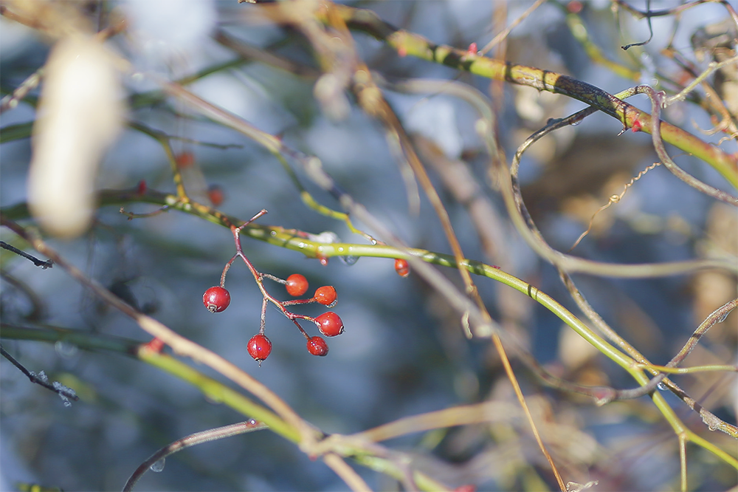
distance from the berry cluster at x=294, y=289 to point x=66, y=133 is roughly 7.2 cm
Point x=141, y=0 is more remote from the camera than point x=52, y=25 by 3.5 cm.
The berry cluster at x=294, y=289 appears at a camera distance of 14.9 cm.
